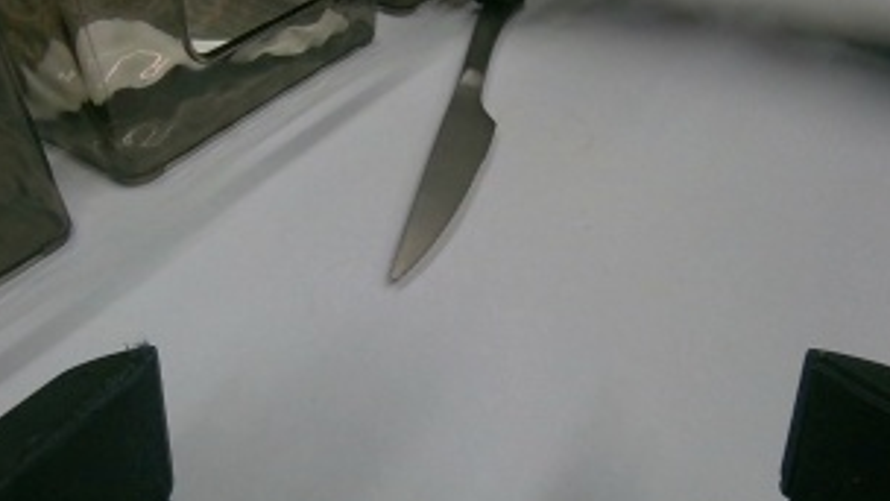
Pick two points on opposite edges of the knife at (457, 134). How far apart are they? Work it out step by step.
Actual span ≈ 2.1 cm
Edges: (439, 128), (488, 146)
Apparent span = √((488 − 439)² + (146 − 128)²) = 52 px
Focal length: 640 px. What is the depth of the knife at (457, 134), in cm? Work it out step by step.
Depth = focal length × actual span / apparent span = 640 × 2.1 / 52 = 25.8 cm
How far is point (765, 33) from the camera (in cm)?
34.8
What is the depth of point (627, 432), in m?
0.17
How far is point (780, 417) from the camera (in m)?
0.18
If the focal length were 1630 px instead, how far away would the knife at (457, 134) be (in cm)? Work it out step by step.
Depth = focal length × actual span / apparent span = 1630 × 2.1 / 52 = 65.8 cm
